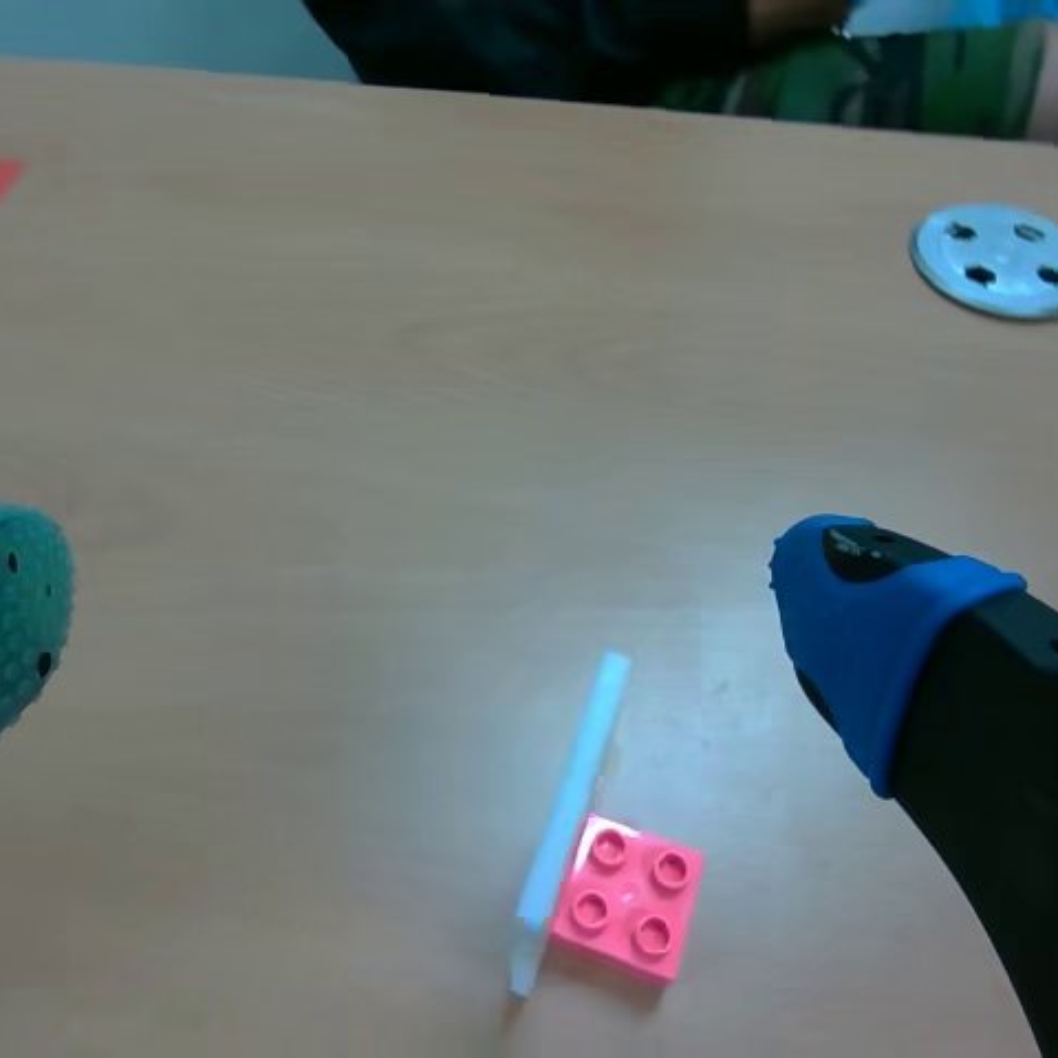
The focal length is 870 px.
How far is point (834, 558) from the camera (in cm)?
9.8
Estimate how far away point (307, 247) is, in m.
0.39
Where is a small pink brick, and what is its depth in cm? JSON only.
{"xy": [629, 891], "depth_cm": 21.6}
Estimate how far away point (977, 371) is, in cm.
35.5
